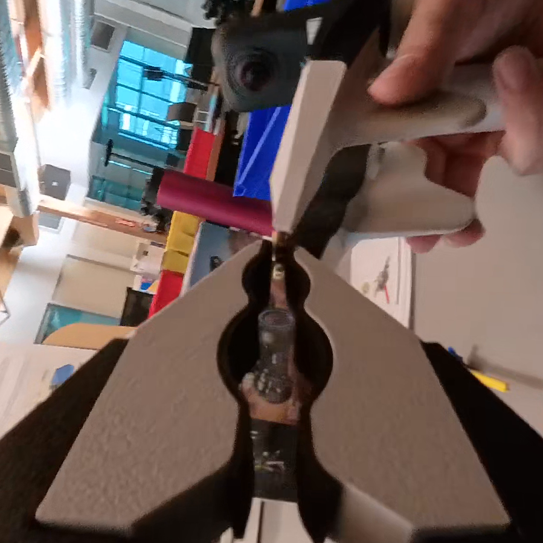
How far away from the viewer does the surface at column 506, row 264 sit (centimetres)? Tell me briefly.

26.2 cm, roughly.

Quick sanity check: the surface at column 306, row 168 more than 8 cm out from the camera?

Yes

Give the depth of the surface at column 341, row 166 relative to the camera. (Unit: centimetres) Tell me briefly.

Somewhere near 20.3 cm.

How much farther away does the surface at column 351, row 151 sit than the surface at column 380, row 411 (centimetres)? Answer in a sentence.

It's 12.8 cm farther away.

How far back from the lens is the surface at column 167, row 466 (centimetres)? Tell me briefly.

7.0 cm or so.

depth of the surface at column 380, row 216
(Unit: centimetres) Tell me briefly.

Maybe 18.4 cm.

